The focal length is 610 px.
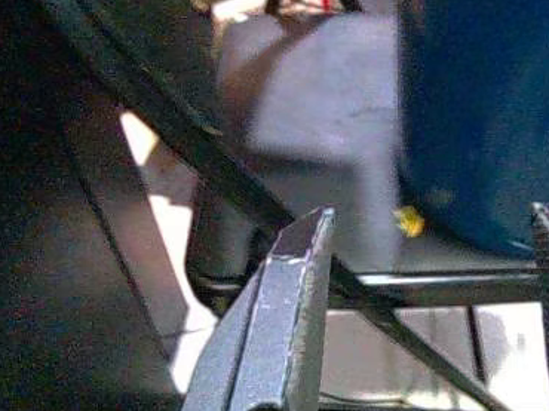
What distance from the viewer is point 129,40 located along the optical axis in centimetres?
33.9

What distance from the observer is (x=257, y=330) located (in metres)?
0.080

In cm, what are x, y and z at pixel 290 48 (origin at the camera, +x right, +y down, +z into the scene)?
(1.9, -18.6, 71.1)

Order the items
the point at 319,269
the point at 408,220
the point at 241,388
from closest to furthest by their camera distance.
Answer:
the point at 241,388 < the point at 319,269 < the point at 408,220

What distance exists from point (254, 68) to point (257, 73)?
0.010 m

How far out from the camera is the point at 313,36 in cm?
72.5

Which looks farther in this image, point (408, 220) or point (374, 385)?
point (374, 385)

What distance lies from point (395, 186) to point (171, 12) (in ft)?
0.883

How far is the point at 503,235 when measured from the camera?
510 mm

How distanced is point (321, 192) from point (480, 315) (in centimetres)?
44.1

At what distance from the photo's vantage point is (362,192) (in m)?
0.565

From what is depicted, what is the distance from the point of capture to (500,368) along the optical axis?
2.683 ft

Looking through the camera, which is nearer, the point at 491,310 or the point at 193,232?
the point at 193,232

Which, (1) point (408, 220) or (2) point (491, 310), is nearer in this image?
(1) point (408, 220)

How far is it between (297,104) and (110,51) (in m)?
0.342

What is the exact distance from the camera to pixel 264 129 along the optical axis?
0.624m

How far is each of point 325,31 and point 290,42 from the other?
0.158 ft

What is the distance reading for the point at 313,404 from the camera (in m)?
0.085

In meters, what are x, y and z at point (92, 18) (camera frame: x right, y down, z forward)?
(-0.091, -0.095, 0.317)

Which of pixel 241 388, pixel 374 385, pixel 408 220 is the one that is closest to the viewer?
pixel 241 388

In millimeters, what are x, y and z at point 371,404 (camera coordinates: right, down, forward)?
(137, 273, 850)

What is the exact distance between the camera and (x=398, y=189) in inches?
22.37

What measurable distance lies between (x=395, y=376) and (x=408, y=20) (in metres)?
0.577
